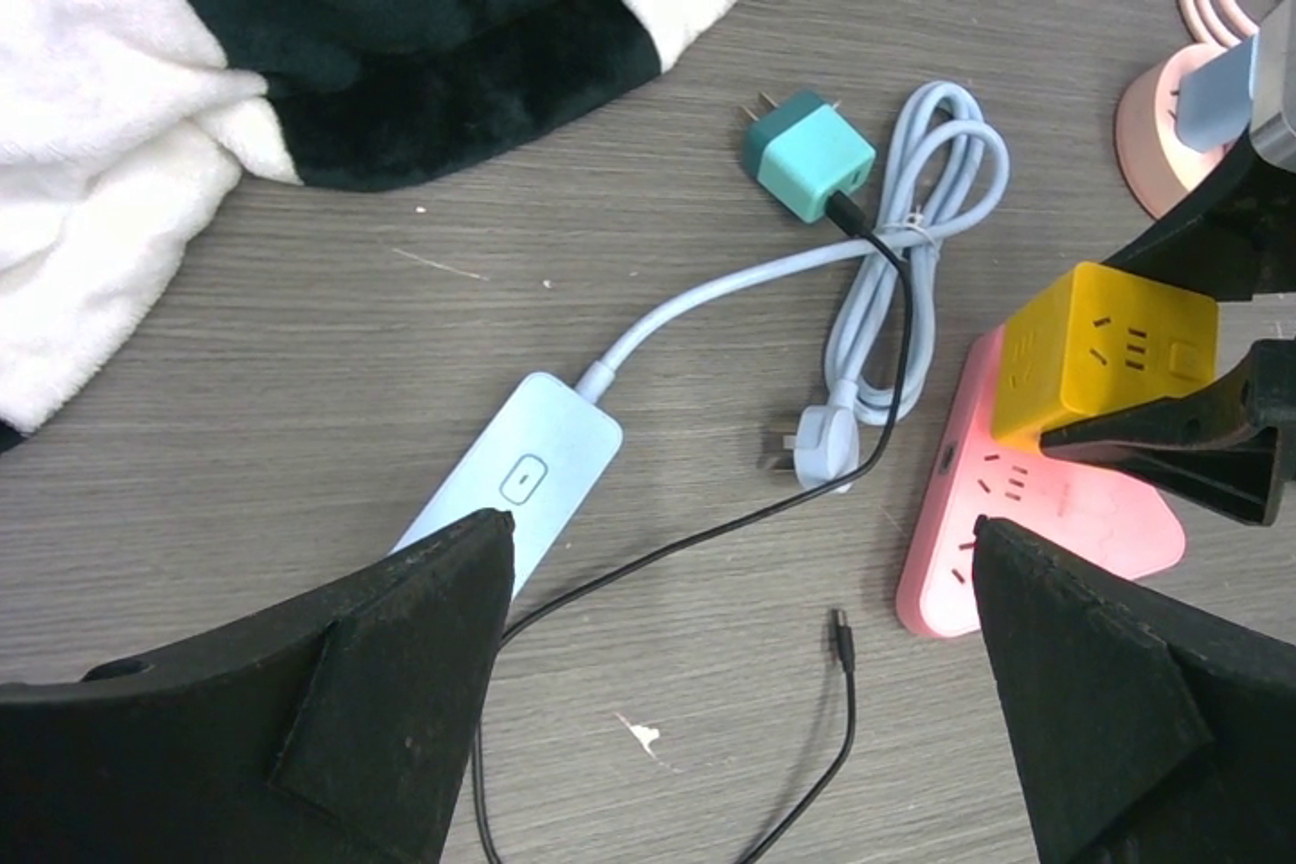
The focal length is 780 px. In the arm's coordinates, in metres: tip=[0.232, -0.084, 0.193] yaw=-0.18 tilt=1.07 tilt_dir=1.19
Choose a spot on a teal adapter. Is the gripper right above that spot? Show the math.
Teal adapter: at (809, 157)
Where the gripper would land: (595, 549)
Offset right in the image: about 0.078 m
Offset up in the image: about 0.166 m
Image right, in the arm's axes = (cos(yaw), sin(yaw)) = (cos(-0.18), sin(-0.18)) = (0.984, -0.179)
Image up, in the arm's axes = (-sin(yaw), cos(yaw)) = (0.179, 0.984)
Move = offset right * image right + offset up * image up = 0.078 * (0.984, -0.179) + 0.166 * (0.179, 0.984) = (0.106, 0.149) m
Goal = tip + move = (0.232, -0.084) + (0.106, 0.149) = (0.338, 0.065) m
Distance to move = sqrt(0.106^2 + 0.149^2) = 0.183 m
Lined up (within 0.02 m)? 0.183 >= 0.02, so no
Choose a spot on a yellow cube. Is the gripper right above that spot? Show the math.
Yellow cube: at (1111, 341)
Where the gripper would land: (595, 549)
Offset right in the image: about 0.163 m
Offset up in the image: about 0.073 m
Image right, in the arm's axes = (cos(yaw), sin(yaw)) = (cos(-0.18), sin(-0.18)) = (0.984, -0.179)
Image up, in the arm's axes = (-sin(yaw), cos(yaw)) = (0.179, 0.984)
Move = offset right * image right + offset up * image up = 0.163 * (0.984, -0.179) + 0.073 * (0.179, 0.984) = (0.173, 0.043) m
Goal = tip + move = (0.232, -0.084) + (0.173, 0.043) = (0.405, -0.041) m
Distance to move = sqrt(0.173^2 + 0.043^2) = 0.178 m
Lined up (within 0.02 m)? 0.178 >= 0.02, so no
